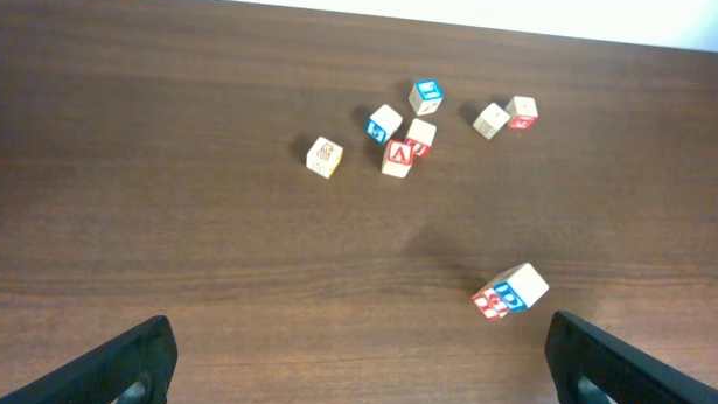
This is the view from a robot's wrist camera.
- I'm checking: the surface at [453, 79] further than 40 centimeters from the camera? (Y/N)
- Y
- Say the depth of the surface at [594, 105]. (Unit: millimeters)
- 578 millimeters
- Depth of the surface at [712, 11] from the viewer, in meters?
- 0.591 meters
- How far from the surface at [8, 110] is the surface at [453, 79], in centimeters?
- 54.8 centimeters
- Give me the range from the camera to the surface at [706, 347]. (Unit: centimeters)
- 44.2 centimeters
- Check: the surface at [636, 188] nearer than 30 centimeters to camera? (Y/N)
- N
